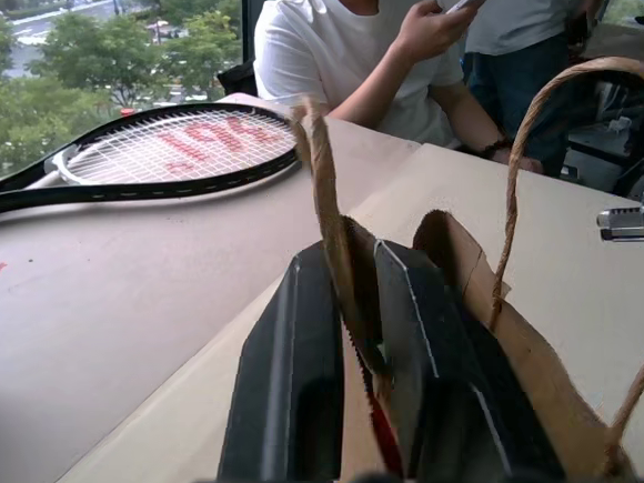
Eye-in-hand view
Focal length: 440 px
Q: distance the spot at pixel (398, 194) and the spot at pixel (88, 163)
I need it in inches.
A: Around 14 in.
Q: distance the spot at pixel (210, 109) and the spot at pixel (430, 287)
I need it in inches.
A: Around 27 in.
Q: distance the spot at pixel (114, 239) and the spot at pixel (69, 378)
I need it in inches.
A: Around 6 in.
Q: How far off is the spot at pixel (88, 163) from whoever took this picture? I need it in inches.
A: Around 20 in.
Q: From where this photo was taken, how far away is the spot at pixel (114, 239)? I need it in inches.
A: Around 17 in.
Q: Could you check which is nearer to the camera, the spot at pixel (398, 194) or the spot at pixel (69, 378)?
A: The spot at pixel (69, 378).
